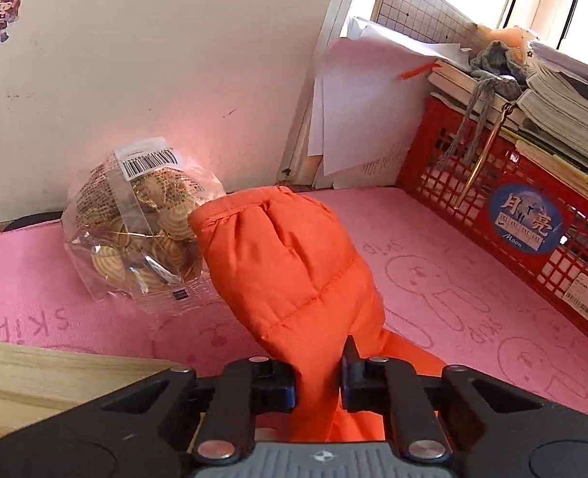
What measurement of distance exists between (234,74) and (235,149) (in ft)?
0.241

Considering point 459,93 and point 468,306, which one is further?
point 459,93

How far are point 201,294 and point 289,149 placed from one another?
20.7 cm

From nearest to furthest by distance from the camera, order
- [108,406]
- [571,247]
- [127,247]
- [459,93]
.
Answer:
[108,406] < [127,247] < [571,247] < [459,93]

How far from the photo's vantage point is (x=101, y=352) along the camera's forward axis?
0.159 metres

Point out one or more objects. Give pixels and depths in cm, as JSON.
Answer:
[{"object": "red crate", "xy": [541, 235], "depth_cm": 35.3}, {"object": "white panel", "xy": [156, 67], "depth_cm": 24.2}]

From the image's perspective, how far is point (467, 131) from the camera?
0.391 m

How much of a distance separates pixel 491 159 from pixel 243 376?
1.375 ft

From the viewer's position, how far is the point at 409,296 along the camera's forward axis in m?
0.275

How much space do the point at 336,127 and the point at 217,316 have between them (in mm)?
258

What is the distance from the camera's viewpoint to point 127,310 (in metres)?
0.187

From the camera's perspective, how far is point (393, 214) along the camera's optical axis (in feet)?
1.330

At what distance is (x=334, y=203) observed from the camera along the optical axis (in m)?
0.379

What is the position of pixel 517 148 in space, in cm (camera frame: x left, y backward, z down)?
(-22.3, -30.4, -9.5)

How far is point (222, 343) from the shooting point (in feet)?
0.620

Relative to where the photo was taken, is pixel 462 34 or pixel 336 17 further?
pixel 462 34

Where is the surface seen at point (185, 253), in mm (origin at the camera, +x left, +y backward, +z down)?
(61, -194, 8)

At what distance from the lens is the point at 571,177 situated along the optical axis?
259mm
